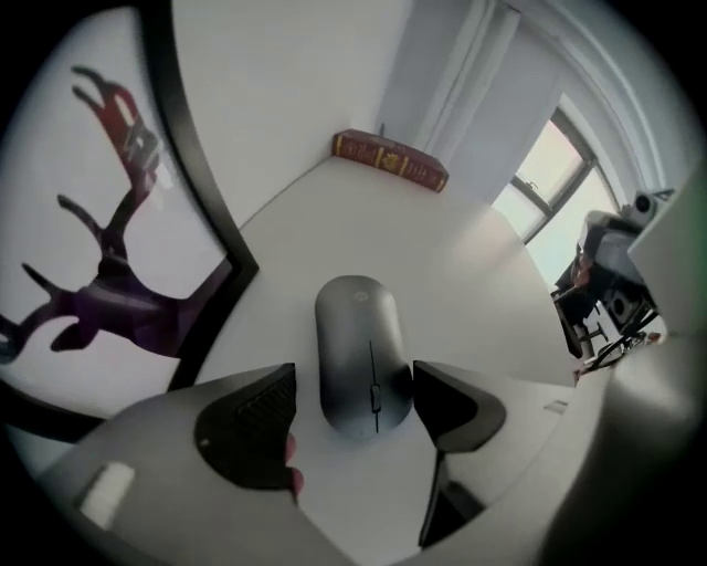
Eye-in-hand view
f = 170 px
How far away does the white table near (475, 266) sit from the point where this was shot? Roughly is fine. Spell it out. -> twenty-two centimetres
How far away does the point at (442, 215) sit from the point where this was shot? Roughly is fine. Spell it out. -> twenty-nine centimetres
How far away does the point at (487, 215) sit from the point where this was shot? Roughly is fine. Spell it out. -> thirty-nine centimetres
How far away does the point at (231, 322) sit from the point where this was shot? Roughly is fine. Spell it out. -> eleven centimetres
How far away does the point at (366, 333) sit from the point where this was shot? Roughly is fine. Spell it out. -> eleven centimetres
